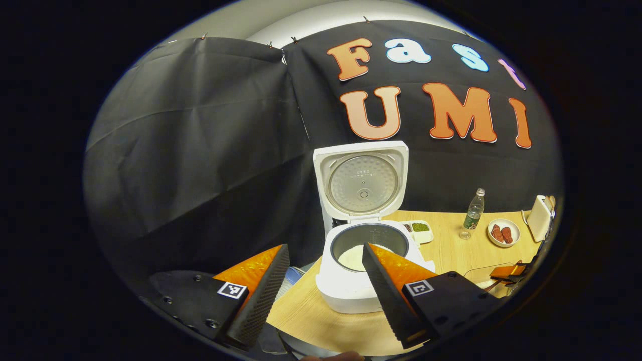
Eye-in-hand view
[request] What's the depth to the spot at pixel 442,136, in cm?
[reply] approx. 55.2 cm
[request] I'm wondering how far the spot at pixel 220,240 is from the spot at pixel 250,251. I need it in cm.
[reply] approx. 19.4 cm
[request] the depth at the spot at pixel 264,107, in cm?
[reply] approx. 73.3 cm
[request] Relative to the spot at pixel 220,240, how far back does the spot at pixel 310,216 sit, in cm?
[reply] approx. 62.3 cm
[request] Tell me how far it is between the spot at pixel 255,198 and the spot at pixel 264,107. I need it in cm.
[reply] approx. 54.5 cm
